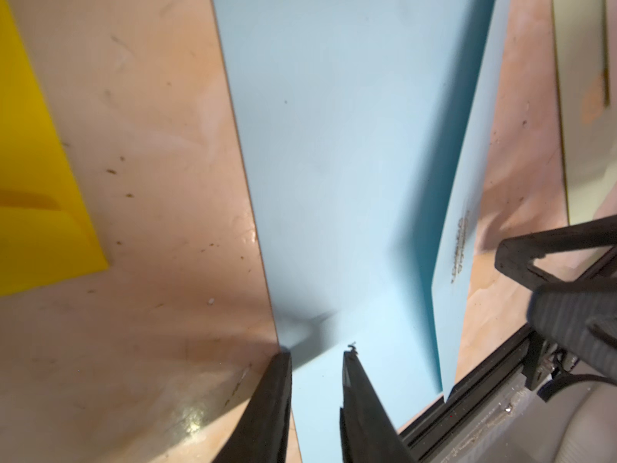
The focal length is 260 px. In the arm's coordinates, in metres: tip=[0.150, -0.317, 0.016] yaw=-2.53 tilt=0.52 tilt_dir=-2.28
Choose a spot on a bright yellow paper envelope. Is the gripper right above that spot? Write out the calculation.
Bright yellow paper envelope: pixel (16, 232)
Going straight down, the gripper lands at: (301, 353)
Gap right in the picture ≈ -0.062 m
Gap up in the picture ≈ 0.061 m
Picture right, in the arm's axes = (cos(yaw), sin(yaw)) = (cos(-2.53), sin(-2.53)) = (-0.819, -0.574)
Picture up, in the arm's axes = (-sin(yaw), cos(yaw)) = (0.574, -0.819)
Move = gap right × picture right + gap up × picture up = -0.062 × (-0.819, -0.574) + 0.061 × (0.574, -0.819) = (0.086, -0.014) m
New position = tip + move = (0.150, -0.317) + (0.086, -0.014) = (0.236, -0.331) m
Distance to move = √(0.086² + (-0.014)²) = 0.087 m
Lined up (within 0.02 m)? 0.087 ≥ 0.02, so no
